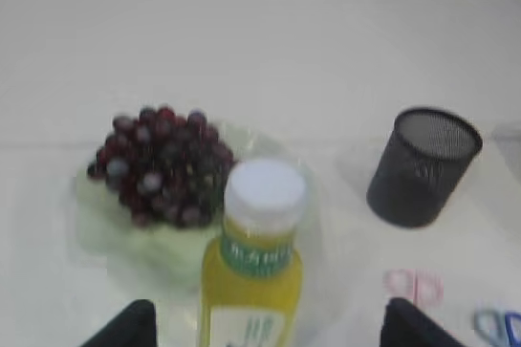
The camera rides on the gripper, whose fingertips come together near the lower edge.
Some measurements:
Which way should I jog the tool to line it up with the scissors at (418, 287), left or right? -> Right
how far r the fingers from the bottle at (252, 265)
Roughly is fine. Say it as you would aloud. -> Twelve centimetres
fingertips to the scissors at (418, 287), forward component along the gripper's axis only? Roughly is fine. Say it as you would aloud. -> Twenty-nine centimetres
